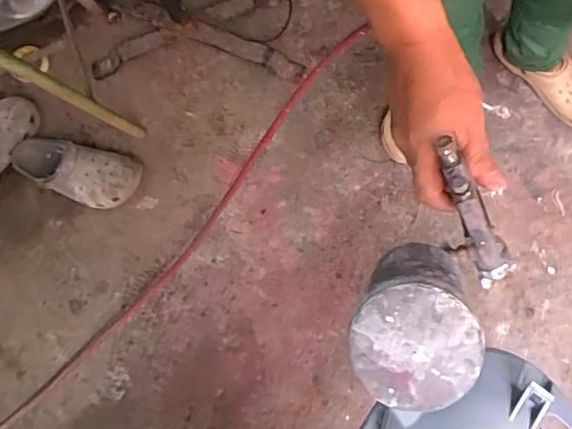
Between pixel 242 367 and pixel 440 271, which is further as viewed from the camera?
pixel 242 367

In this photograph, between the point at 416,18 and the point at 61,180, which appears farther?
the point at 61,180

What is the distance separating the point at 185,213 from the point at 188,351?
0.910ft

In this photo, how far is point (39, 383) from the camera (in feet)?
4.03

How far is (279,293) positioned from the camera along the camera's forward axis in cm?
116.8

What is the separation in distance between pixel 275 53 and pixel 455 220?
0.55 m

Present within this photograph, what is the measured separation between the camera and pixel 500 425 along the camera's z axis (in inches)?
18.21

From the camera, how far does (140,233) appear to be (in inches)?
48.47

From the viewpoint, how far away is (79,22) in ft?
4.22

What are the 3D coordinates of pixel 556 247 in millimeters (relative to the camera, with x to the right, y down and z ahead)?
(562, 70, 1068)

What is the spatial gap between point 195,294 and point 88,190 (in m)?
0.31

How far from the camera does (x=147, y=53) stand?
4.252 feet

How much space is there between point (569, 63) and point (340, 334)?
0.74 m

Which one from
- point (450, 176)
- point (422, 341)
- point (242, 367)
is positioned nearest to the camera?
point (422, 341)

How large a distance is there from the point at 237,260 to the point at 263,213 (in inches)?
4.33

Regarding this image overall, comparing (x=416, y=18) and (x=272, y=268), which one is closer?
(x=416, y=18)

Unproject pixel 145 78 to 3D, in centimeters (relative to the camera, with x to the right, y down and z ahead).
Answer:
(-31.0, -31.6, 128.7)

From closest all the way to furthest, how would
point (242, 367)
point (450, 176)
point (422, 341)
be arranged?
point (422, 341) < point (450, 176) < point (242, 367)

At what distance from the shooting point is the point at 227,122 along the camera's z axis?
1238mm

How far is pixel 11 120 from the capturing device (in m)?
1.27

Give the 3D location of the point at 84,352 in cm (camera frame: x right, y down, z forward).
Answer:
(-38.7, 26.3, 122.2)

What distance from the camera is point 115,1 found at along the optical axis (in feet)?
4.27

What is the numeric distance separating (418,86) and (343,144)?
2.550 feet
